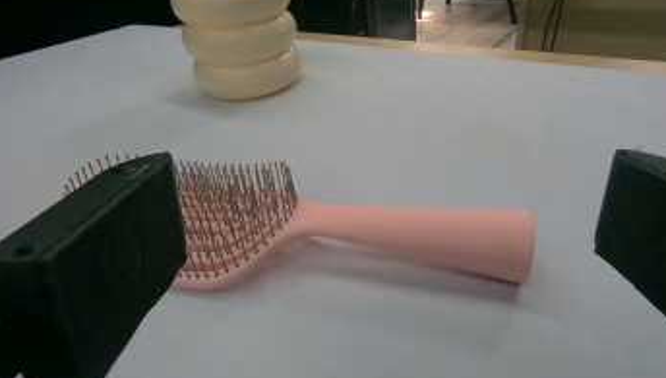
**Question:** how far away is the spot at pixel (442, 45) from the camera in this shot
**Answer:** 53 cm

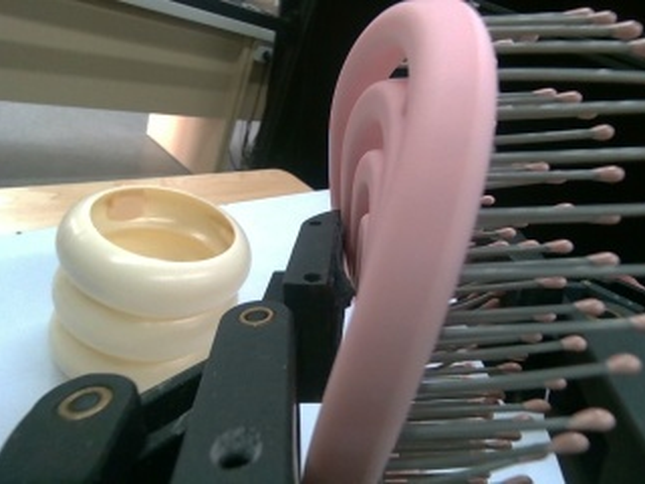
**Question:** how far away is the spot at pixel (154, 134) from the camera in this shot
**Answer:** 221 cm

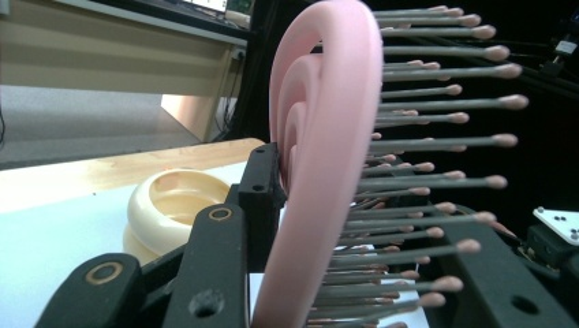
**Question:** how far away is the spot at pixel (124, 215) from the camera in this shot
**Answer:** 34 cm

